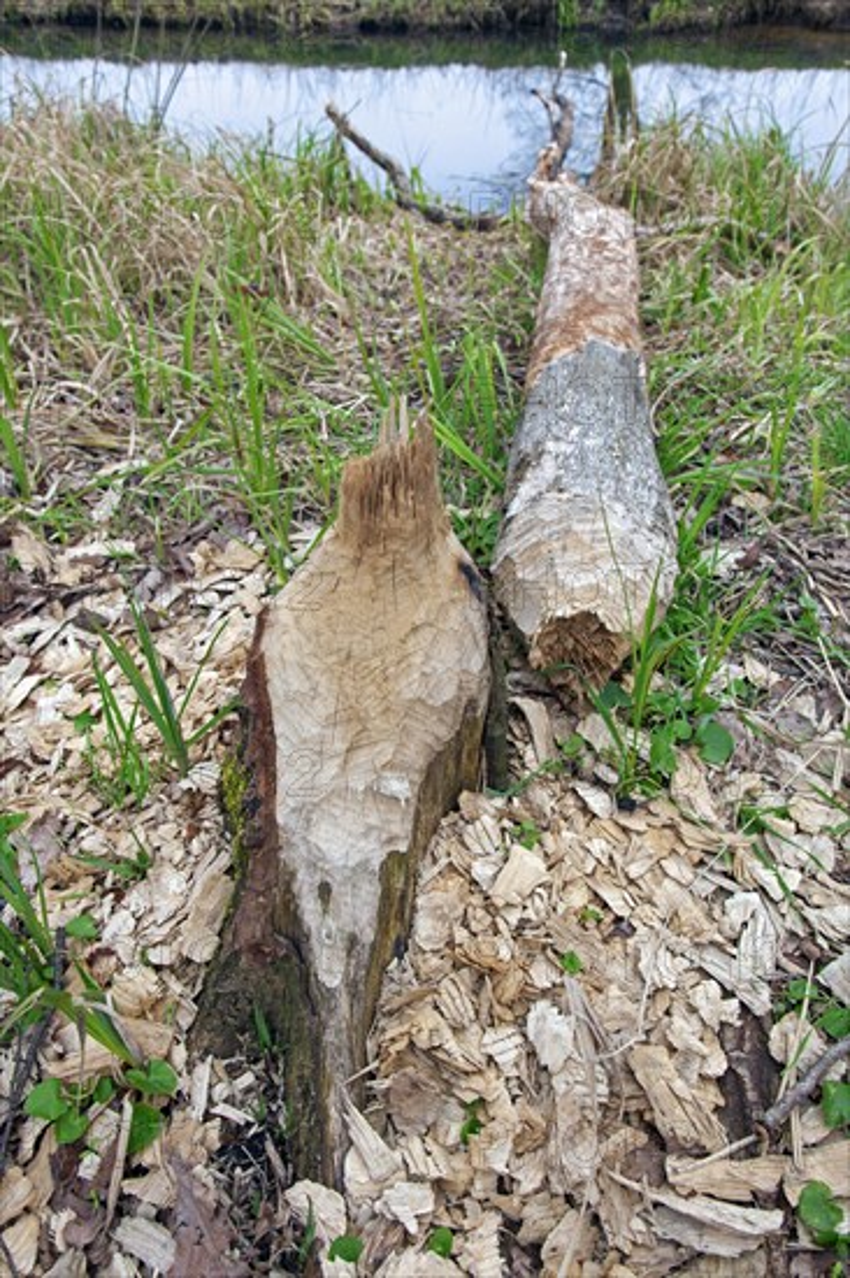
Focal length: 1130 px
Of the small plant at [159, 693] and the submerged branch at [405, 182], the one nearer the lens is the small plant.
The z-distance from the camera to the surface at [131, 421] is 149.9 cm.
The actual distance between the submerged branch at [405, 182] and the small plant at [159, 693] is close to 178.4 cm.
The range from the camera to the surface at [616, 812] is 101.7 cm.
